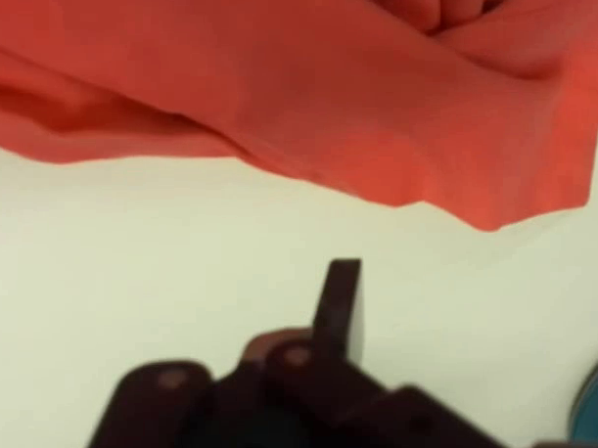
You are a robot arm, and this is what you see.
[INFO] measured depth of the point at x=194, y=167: 24.5 cm.
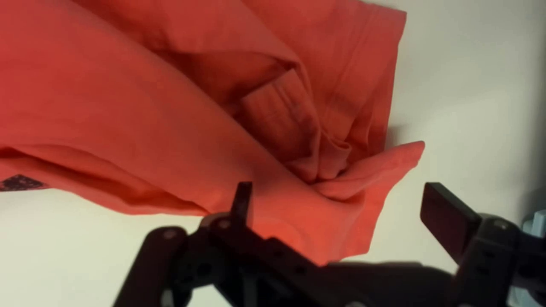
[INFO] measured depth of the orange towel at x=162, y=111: 16.2 cm.
